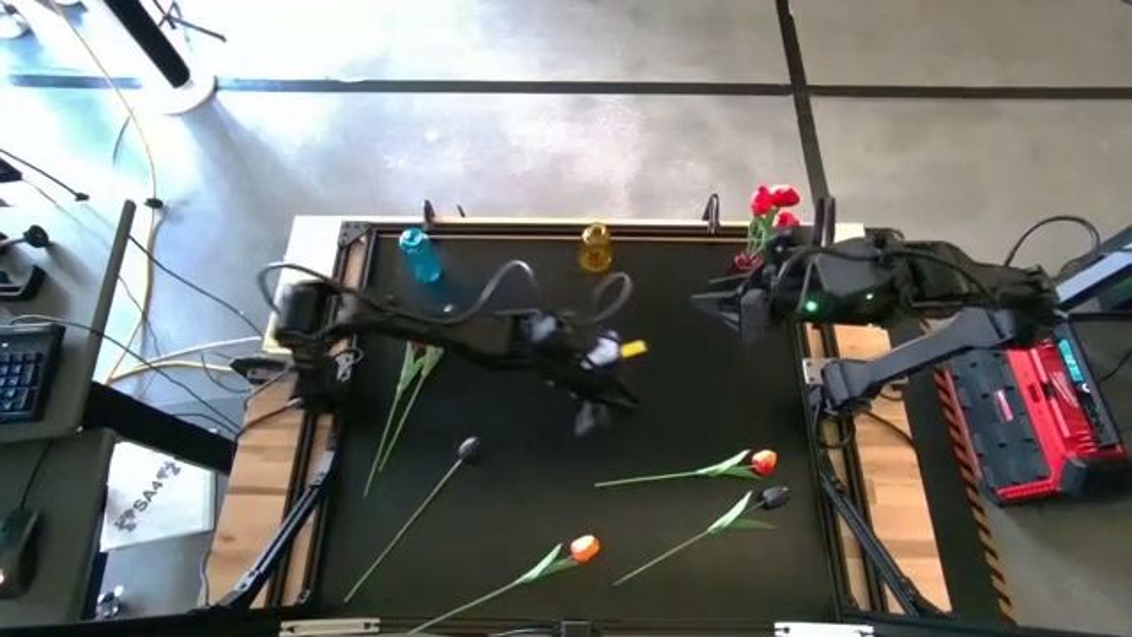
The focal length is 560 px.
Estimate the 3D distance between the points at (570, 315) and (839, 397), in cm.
47.9
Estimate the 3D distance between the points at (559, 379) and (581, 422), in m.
0.068
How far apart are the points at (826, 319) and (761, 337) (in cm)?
8.7
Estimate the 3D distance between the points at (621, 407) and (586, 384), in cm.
7.7
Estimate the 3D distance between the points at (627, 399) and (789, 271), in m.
0.360
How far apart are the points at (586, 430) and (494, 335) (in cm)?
18.5
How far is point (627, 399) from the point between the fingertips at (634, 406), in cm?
1.6
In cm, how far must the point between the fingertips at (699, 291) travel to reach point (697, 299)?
3.3
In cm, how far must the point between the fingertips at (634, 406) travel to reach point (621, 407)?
3.5
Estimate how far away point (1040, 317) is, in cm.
66.7
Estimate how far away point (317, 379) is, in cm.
88.2
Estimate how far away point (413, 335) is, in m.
0.717
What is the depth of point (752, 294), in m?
0.587
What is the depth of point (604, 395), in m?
0.824
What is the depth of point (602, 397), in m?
0.819
